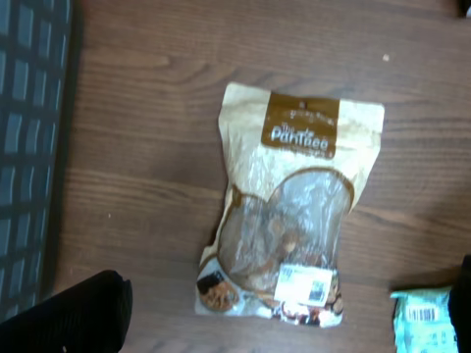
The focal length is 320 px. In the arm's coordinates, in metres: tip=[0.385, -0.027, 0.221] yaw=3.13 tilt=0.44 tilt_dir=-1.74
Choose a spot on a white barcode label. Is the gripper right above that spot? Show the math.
White barcode label: at (419, 313)
Going straight down, the gripper lands at: (265, 209)
Gap right in the image: about 0.153 m
Gap up in the image: about -0.104 m
Image right, in the arm's axes = (cos(yaw), sin(yaw)) = (cos(3.13), sin(3.13)) = (-1.000, 0.012)
Image up, in the arm's axes = (-sin(yaw), cos(yaw)) = (-0.012, -1.000)
Move = gap right * image right + gap up * image up = 0.153 * (-1.000, 0.012) + (-0.104) * (-0.012, -1.000) = (-0.152, 0.106) m
Target = tip + move = (0.385, -0.027) + (-0.152, 0.106) = (0.233, 0.079) m
Distance to move = sqrt((-0.152)^2 + 0.106^2) = 0.185 m
Lined up (within 0.02 m)? 0.185 >= 0.02, so no
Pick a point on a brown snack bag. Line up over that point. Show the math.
Brown snack bag: at (301, 142)
Going straight down, the gripper lands at: (265, 209)
Gap right in the image: about 0.033 m
Gap up in the image: about 0.062 m
Image right, in the arm's axes = (cos(yaw), sin(yaw)) = (cos(3.13), sin(3.13)) = (-1.000, 0.012)
Image up, in the arm's axes = (-sin(yaw), cos(yaw)) = (-0.012, -1.000)
Move = gap right * image right + gap up * image up = 0.033 * (-1.000, 0.012) + 0.062 * (-0.012, -1.000) = (-0.034, -0.062) m
Target = tip + move = (0.385, -0.027) + (-0.034, -0.062) = (0.351, -0.089) m
Distance to move = sqrt((-0.034)^2 + (-0.062)^2) = 0.071 m
Lined up before the move (within 0.02 m)? 0.071 >= 0.02, so no
